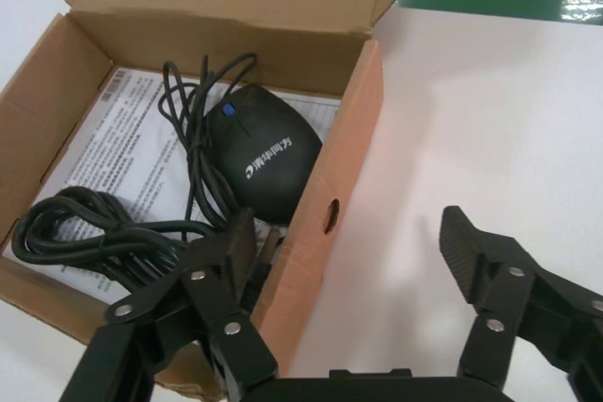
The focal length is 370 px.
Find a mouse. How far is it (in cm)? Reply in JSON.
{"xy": [268, 159], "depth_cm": 19.6}
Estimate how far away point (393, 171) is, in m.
0.23
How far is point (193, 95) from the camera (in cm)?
25.5
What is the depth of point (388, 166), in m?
0.23
